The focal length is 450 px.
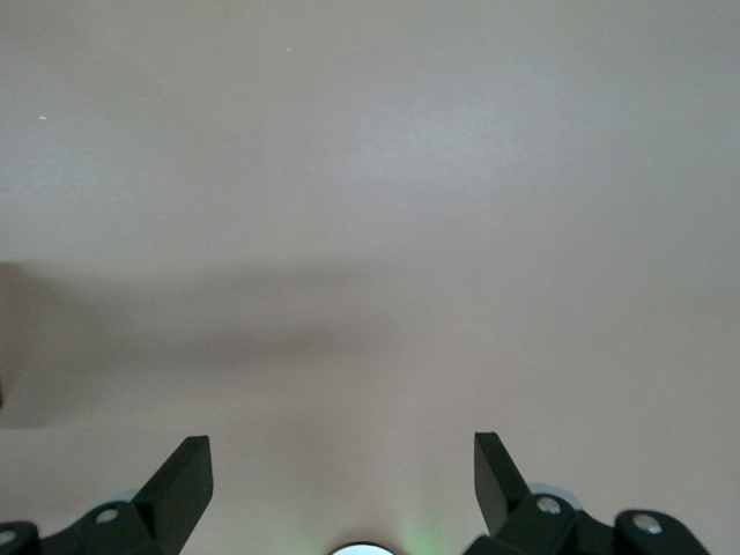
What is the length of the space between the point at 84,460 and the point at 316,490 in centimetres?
35.9

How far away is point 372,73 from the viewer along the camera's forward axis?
57.5 centimetres

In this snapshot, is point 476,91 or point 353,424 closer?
point 476,91

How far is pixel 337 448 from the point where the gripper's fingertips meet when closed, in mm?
548

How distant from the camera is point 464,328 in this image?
638mm

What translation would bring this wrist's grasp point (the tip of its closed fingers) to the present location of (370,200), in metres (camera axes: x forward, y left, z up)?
(0.442, -0.008, 0.166)

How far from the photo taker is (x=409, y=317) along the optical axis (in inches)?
25.02

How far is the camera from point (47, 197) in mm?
608

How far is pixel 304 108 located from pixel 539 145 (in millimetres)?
314

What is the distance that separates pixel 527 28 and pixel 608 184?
229 millimetres

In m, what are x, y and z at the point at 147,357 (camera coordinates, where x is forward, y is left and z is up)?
(0.650, 0.329, -0.115)

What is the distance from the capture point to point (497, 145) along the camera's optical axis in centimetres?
59.1

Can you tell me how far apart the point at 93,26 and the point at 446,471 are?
2.575ft

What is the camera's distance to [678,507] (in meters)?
0.688

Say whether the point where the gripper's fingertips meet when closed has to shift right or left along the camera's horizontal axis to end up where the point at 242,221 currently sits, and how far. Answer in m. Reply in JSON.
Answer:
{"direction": "left", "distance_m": 0.168}

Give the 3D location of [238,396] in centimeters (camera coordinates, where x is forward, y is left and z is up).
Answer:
(66.0, 19.8, -17.3)

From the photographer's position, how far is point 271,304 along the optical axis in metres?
0.633

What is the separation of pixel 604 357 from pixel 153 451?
68.8cm

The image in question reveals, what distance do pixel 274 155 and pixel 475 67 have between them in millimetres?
286

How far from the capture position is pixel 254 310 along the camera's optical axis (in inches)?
25.02

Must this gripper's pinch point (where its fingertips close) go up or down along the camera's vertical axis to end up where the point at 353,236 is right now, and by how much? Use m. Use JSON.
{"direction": "up", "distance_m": 0.118}

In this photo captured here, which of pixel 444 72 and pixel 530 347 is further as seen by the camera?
pixel 530 347

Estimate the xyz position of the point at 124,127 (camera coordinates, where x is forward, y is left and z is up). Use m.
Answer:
(0.591, 0.331, 0.202)

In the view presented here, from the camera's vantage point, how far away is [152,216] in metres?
0.612

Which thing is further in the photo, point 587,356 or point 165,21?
point 587,356
